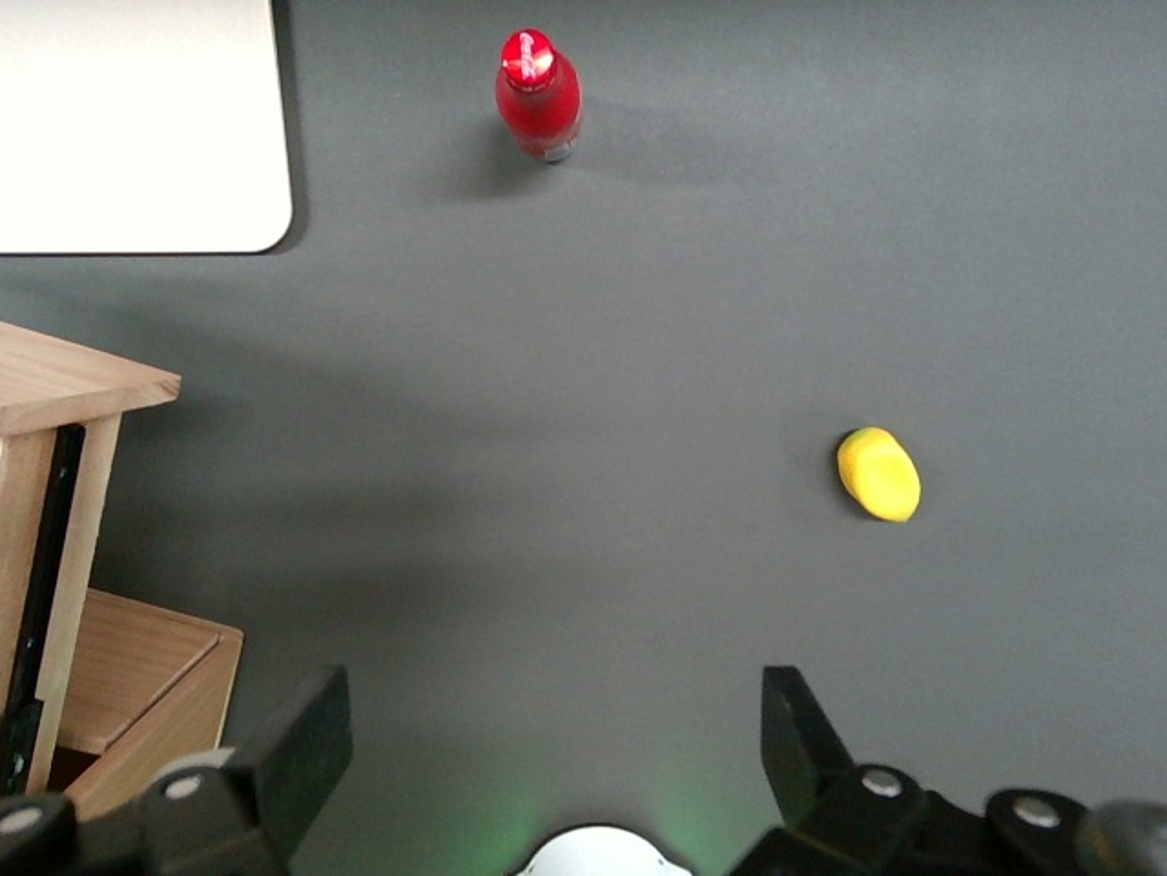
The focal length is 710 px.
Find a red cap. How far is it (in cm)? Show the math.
Location: (529, 53)
Opposite edges: (502, 60), (555, 60)
Apparent size = 555 − 502 = 53 px
True size ≈ 2.7 cm
Distance from the camera = focal length × true size ÷ apparent size = 710 × 2.7 ÷ 53 = 36.2 cm
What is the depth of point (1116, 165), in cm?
54.8
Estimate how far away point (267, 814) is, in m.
0.110
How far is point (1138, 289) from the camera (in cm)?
57.0
